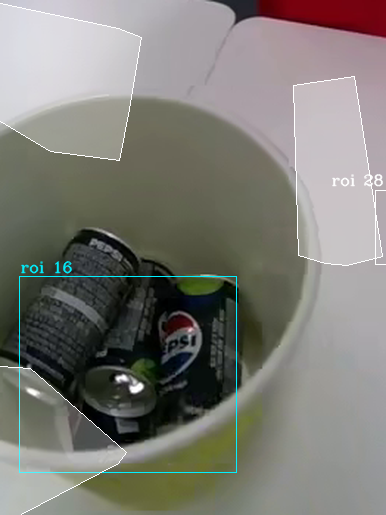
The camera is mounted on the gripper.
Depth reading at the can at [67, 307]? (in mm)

362 mm

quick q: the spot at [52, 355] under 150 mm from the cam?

No

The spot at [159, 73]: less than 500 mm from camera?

No

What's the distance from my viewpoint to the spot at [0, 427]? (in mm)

309 mm

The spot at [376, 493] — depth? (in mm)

427 mm

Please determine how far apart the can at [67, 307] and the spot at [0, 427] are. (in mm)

80 mm

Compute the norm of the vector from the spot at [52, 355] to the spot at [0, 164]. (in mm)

116 mm

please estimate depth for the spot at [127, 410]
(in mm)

356 mm

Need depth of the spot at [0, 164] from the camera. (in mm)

338 mm

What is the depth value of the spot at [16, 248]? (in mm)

383 mm

